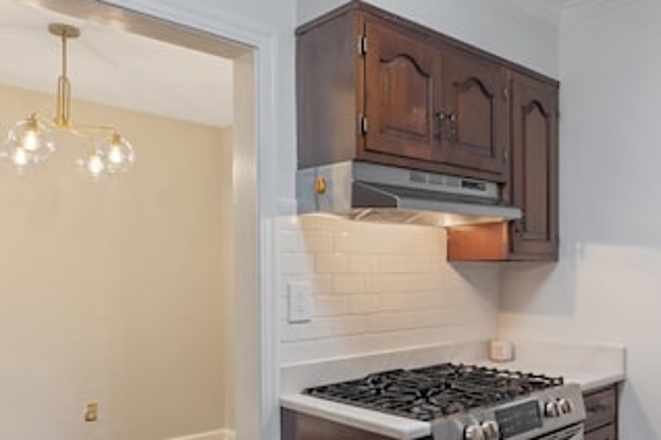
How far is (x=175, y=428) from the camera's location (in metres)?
4.78

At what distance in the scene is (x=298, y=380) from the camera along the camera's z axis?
88.5 inches

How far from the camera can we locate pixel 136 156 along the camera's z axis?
4.78 m

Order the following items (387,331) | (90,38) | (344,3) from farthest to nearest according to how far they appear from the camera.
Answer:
(90,38) > (387,331) > (344,3)

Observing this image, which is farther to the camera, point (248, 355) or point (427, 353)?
point (427, 353)

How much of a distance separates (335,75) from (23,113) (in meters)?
2.90

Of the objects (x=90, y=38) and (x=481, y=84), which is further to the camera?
(x=90, y=38)

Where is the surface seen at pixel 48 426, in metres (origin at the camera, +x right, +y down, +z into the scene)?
(-1.76, 1.34, 4.28)

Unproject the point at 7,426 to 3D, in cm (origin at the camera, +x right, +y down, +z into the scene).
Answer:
(-194, 129, 415)

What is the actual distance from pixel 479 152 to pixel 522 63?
517 mm

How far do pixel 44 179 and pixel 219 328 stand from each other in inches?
63.1

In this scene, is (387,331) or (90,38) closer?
(387,331)

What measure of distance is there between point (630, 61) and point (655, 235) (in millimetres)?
741

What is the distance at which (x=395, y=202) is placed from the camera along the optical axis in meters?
2.01

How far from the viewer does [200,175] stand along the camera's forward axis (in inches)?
200

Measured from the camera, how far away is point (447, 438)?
1704 mm

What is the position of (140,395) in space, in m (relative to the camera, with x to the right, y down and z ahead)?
(-1.31, 1.26, 4.66)

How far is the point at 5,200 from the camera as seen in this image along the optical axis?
4270 millimetres

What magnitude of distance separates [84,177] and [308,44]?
2.71m

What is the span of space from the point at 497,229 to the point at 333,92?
2.93ft

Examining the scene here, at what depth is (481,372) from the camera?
97.8 inches

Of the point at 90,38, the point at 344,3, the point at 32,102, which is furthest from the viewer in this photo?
the point at 32,102

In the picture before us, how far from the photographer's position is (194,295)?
4.99 metres
